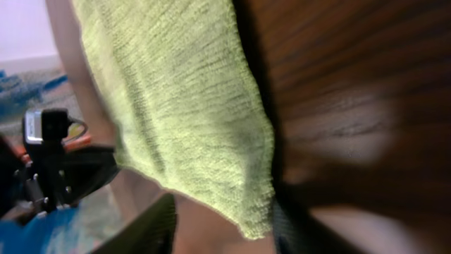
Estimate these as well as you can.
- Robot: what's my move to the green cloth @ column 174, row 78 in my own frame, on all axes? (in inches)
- Shift 1.1 inches to the left, 1.7 inches up and 2.0 inches forward.
